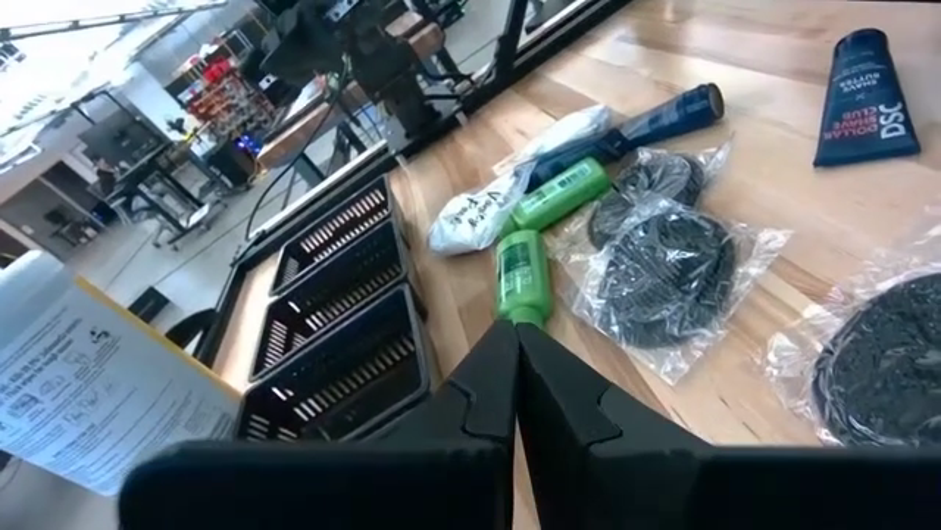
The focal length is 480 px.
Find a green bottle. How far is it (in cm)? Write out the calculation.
Position in the image: (524, 289)
Opposite edges: (498, 278), (548, 279)
Size in pixels = sqrt((548 - 498)^2 + (279 - 278)^2) = 50 px
Actual size ≈ 3.6 cm
Depth = focal length * actual size / size in pixels = 480 * 3.6 / 50 = 34.6 cm
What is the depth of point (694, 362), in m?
0.24
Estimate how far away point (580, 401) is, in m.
0.07
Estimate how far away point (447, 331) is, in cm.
37.2
